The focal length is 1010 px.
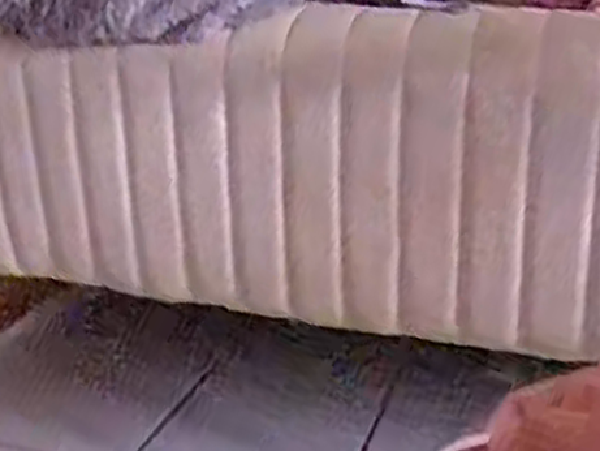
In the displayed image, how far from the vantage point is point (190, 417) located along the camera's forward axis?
1427 mm

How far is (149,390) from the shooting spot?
1450 millimetres

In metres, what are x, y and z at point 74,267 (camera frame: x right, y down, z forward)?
(-0.241, 0.046, 1.062)

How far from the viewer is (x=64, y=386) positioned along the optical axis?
144.9 cm

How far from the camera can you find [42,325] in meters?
1.49

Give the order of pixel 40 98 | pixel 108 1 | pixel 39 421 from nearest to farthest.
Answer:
pixel 108 1
pixel 40 98
pixel 39 421

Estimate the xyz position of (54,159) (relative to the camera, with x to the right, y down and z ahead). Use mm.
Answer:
(-253, -67, 1013)

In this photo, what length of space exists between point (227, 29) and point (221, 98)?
6.5 centimetres

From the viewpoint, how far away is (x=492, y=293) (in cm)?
94.2

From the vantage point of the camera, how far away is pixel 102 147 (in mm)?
983

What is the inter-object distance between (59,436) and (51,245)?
0.45 metres

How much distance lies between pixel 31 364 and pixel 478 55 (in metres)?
0.85

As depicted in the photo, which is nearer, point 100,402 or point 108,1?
point 108,1

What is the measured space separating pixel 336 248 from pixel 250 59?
19.4 cm

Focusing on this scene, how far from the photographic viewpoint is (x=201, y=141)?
960mm

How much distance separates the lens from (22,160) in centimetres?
102.9

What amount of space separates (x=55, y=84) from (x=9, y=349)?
0.62 m

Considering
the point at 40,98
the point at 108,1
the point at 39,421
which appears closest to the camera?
the point at 108,1

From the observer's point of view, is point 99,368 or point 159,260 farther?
point 99,368

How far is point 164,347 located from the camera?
4.873ft

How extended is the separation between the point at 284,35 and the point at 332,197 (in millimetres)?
154

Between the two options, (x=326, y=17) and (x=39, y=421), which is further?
(x=39, y=421)

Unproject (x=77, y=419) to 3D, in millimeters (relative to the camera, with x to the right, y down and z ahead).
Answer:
(-316, 275, 1419)
